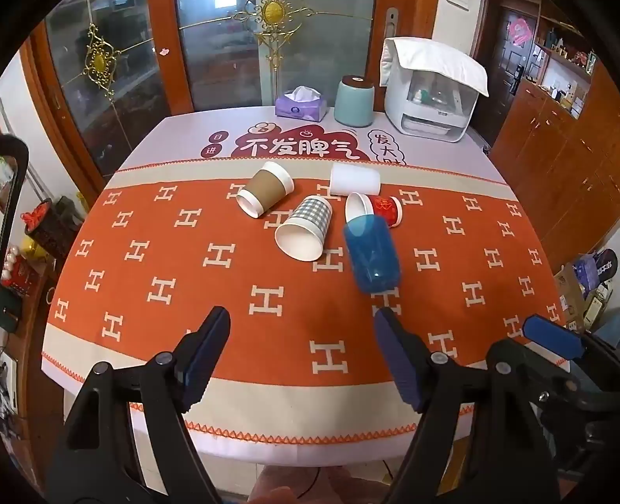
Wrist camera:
> Find the depth of the spot at (x=174, y=212). Report lengths in mm.
425 mm
> Find the depth of the spot at (x=381, y=295). Report lengths in mm.
353 mm
> Find the depth of the spot at (x=428, y=339). Report lengths in mm.
313 mm
> Find the depth of the spot at (x=289, y=229). Report lengths in mm.
352 mm
> Find the depth of the spot at (x=310, y=76). Report lengths in mm.
668 mm
> Find the depth of the spot at (x=203, y=247). Report lengths in mm.
385 mm
> Estimate depth: the spot at (x=425, y=170). Report lengths in mm.
532 mm
> How far from the spot at (x=425, y=170) is the spot at (x=174, y=212) in mm?
589 mm
